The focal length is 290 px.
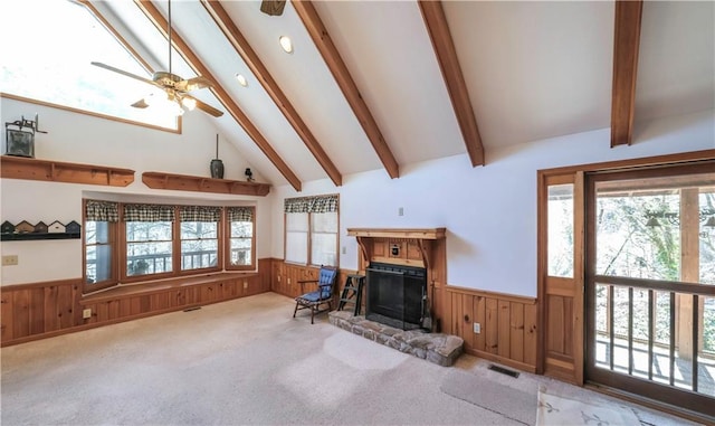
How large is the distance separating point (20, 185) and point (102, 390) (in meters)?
3.11

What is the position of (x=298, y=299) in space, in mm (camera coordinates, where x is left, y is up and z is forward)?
(1001, -1468, 4898)

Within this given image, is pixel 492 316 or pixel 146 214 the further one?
pixel 146 214

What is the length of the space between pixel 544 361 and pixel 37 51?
309 inches

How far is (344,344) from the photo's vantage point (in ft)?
12.6

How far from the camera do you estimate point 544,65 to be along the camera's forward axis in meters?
2.57

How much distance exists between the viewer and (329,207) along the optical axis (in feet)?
18.0

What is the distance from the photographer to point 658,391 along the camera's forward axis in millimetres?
2611

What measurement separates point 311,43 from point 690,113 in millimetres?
3608

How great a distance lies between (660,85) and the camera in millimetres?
2383

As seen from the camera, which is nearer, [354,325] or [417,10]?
[417,10]

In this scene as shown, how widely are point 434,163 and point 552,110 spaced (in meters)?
1.50

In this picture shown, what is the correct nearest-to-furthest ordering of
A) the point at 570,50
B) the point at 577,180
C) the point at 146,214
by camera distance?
the point at 570,50
the point at 577,180
the point at 146,214

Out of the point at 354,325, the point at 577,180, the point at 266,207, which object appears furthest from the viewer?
the point at 266,207

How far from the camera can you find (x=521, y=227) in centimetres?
324

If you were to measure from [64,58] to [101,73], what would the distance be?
16.9 inches

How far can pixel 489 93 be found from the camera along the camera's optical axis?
298 centimetres

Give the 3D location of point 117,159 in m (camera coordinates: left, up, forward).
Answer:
(3.96, 0.89, 4.75)

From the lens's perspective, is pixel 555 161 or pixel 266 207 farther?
pixel 266 207

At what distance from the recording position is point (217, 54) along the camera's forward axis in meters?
4.02

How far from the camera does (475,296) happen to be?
141 inches

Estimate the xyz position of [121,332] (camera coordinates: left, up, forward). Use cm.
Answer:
(347, -176, 422)

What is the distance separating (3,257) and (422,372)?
18.0ft
